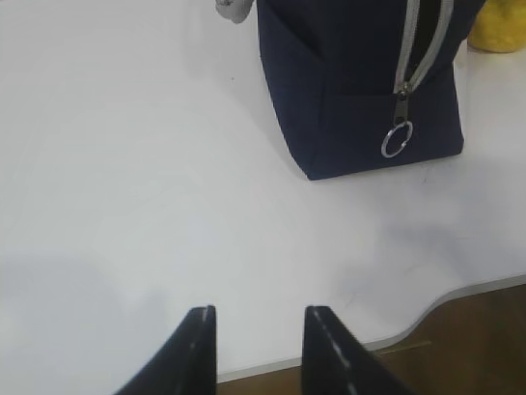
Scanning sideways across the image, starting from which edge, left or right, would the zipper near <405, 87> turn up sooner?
right
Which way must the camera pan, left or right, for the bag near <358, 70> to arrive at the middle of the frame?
right
